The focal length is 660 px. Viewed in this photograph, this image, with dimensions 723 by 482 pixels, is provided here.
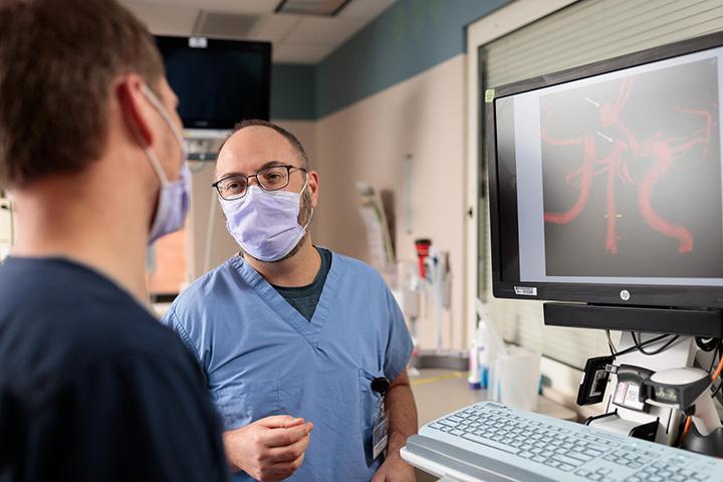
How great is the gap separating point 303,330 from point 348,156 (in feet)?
8.41

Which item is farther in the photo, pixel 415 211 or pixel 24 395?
pixel 415 211

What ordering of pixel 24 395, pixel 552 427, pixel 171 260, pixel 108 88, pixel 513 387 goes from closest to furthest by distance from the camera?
pixel 24 395 → pixel 108 88 → pixel 552 427 → pixel 513 387 → pixel 171 260

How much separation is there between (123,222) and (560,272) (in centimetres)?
80

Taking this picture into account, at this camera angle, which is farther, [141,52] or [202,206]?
[202,206]

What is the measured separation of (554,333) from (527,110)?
914 millimetres

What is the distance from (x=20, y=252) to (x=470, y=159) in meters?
1.98

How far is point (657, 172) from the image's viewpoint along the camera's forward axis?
1048 millimetres

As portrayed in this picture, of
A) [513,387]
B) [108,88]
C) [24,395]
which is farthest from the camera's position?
[513,387]

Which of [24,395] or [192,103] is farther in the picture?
[192,103]

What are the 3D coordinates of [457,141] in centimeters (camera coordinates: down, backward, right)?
(-38, -249, 36)

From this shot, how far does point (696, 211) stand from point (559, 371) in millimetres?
964

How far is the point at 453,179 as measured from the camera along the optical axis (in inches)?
99.1

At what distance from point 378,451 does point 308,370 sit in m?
0.24

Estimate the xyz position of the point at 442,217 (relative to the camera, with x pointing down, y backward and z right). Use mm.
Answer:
(-93, -2615, 319)

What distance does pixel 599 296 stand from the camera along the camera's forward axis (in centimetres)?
112

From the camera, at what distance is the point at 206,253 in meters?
3.25

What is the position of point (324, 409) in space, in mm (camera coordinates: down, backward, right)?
(330, -1302, -72)

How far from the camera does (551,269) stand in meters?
1.19

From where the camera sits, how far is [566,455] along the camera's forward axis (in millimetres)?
953

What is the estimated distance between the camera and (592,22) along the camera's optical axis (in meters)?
1.76

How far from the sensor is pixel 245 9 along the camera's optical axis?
3316mm

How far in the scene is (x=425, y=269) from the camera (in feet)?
8.49
